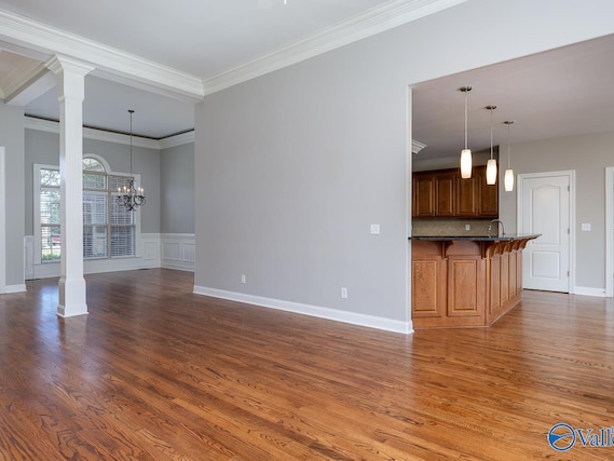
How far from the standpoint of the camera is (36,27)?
4367mm

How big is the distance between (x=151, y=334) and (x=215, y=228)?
2313mm

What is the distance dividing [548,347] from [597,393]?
3.49 feet

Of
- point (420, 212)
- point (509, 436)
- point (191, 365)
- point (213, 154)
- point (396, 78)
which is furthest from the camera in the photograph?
point (420, 212)

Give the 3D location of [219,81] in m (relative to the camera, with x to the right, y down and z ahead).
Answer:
(-1.33, -2.26, 5.89)

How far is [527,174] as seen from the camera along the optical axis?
715cm

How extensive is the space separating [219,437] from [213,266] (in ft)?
13.8

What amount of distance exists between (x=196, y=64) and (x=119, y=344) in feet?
12.6

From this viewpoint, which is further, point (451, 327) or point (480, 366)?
point (451, 327)

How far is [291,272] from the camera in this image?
5.08m

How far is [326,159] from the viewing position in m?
4.70

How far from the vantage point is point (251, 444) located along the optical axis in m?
2.03

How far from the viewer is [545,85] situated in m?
4.44

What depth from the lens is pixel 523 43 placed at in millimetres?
3285

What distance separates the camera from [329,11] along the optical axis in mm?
4086

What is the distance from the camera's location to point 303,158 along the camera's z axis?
16.2ft

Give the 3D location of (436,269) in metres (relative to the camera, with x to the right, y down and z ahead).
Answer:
(1.46, 0.44, 4.38)

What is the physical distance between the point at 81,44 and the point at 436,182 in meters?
7.29

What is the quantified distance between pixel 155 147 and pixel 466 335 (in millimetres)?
9033

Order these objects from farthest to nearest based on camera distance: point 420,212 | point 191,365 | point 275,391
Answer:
point 420,212 > point 191,365 > point 275,391

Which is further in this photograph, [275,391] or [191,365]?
[191,365]

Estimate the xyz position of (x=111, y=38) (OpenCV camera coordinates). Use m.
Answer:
(-2.36, -2.32, 4.69)

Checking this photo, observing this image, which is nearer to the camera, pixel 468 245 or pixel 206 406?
pixel 206 406
